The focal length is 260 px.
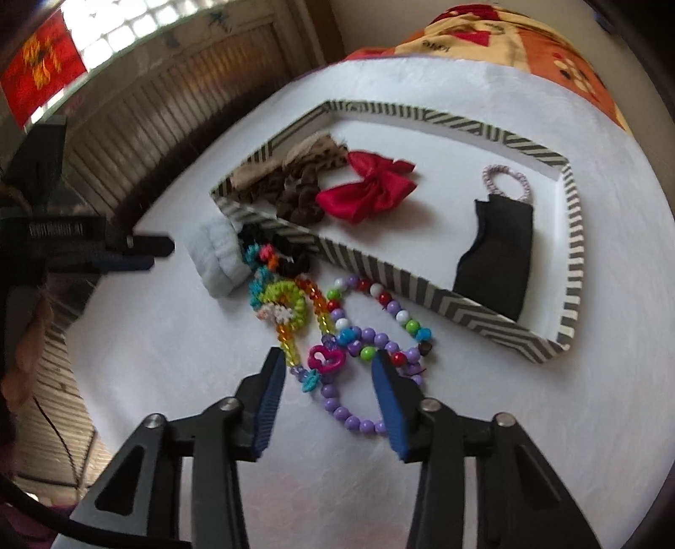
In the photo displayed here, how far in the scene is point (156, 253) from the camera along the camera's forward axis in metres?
0.153

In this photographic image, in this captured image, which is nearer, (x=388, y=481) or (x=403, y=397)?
(x=403, y=397)

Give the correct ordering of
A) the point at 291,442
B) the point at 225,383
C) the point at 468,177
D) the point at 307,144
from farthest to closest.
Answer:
the point at 307,144, the point at 468,177, the point at 225,383, the point at 291,442

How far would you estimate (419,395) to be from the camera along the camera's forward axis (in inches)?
3.23

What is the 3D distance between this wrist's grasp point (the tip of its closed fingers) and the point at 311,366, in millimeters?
27

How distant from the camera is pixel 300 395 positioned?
161 mm

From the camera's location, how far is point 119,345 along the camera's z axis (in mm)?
228

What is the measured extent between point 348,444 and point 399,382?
0.079 meters

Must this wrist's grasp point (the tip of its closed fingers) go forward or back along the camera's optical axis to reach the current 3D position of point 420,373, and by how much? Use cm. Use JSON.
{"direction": "forward", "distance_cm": 1.9}

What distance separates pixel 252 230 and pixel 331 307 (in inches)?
4.05

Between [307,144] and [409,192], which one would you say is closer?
[409,192]

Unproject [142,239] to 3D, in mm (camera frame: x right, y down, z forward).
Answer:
(-125, -33, 141)

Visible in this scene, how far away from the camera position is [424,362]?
0.152 metres

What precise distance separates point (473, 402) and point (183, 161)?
62.4cm

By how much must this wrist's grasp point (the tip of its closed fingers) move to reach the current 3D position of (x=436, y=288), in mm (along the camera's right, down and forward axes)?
(60, -37, 5)

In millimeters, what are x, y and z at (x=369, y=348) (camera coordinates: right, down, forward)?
(26, 36, 151)

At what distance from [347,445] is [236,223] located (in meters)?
0.233

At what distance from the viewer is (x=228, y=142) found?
38.3cm

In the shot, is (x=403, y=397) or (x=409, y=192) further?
(x=409, y=192)

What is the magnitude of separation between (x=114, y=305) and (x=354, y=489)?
1.149 ft

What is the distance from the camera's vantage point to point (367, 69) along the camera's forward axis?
13.50 inches

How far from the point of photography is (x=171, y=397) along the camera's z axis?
0.598ft

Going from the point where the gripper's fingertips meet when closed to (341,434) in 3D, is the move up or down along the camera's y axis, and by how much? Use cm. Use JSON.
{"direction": "down", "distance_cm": 5.4}

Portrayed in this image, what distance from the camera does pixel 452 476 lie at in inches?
1.78

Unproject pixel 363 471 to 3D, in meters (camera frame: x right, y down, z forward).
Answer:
(0.023, 0.112, 0.128)

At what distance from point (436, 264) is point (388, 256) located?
0.124 ft

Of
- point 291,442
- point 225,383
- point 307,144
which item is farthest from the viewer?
point 307,144
